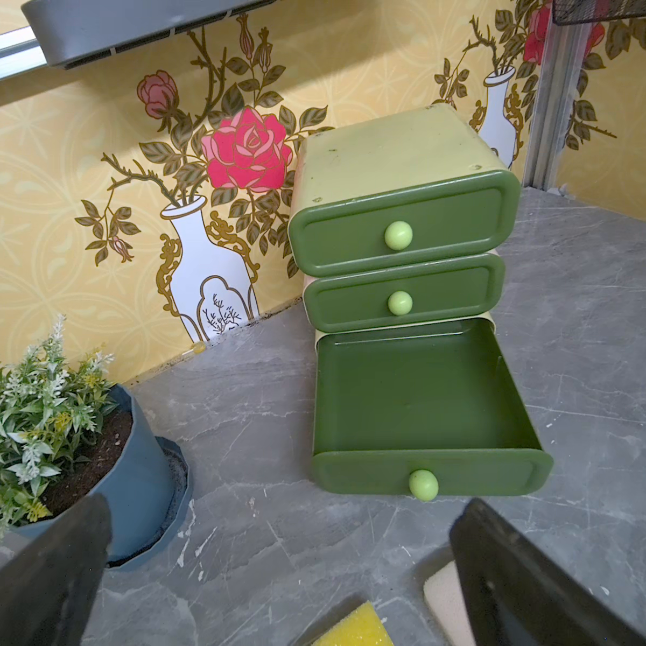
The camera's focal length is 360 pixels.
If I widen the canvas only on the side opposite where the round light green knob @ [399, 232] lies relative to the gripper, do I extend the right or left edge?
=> left
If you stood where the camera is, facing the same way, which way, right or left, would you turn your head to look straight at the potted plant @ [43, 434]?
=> left
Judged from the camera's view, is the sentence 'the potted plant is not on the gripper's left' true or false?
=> false
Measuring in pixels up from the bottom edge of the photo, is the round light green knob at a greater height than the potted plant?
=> yes
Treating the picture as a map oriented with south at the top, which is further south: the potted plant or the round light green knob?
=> the round light green knob
